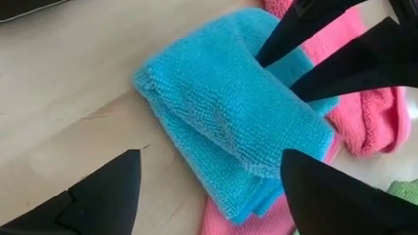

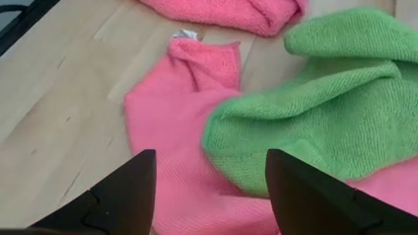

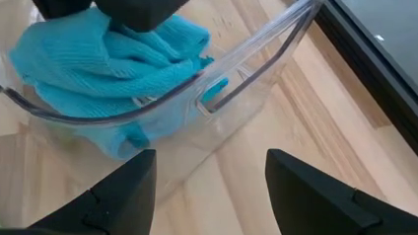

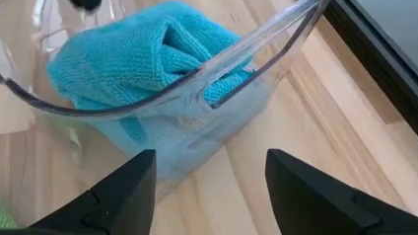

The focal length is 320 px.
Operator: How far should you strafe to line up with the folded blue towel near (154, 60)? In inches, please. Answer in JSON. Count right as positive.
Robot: {"right_in": -1.0}
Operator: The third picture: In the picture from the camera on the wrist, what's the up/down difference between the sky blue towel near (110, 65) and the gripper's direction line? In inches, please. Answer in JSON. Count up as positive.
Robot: {"up_in": 0.8}
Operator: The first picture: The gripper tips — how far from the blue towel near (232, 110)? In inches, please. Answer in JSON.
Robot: {"estimate_in": 1.9}
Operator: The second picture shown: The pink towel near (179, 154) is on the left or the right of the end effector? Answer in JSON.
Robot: {"estimate": "left"}
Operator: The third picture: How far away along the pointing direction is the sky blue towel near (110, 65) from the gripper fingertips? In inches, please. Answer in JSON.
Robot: {"estimate_in": 2.1}
